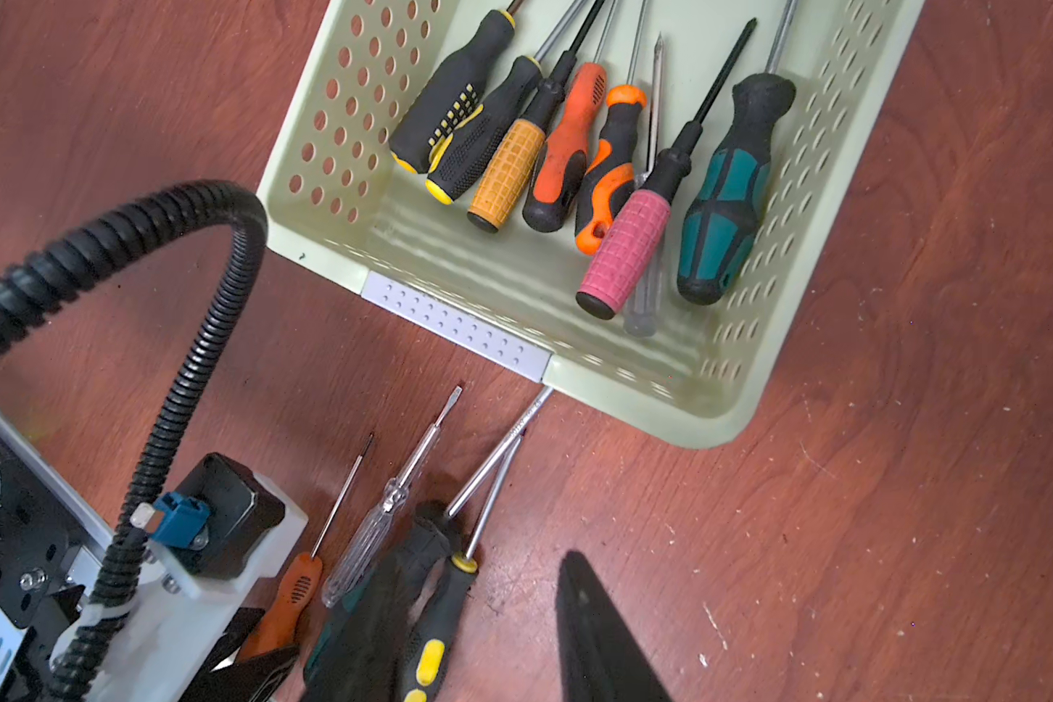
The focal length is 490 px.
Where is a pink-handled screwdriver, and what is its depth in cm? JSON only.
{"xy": [632, 238], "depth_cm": 21.3}
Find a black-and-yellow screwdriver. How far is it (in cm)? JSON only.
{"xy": [439, 623], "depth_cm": 24.0}
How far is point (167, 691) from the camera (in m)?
0.182
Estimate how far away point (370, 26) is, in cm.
23.9
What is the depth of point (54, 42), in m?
0.403
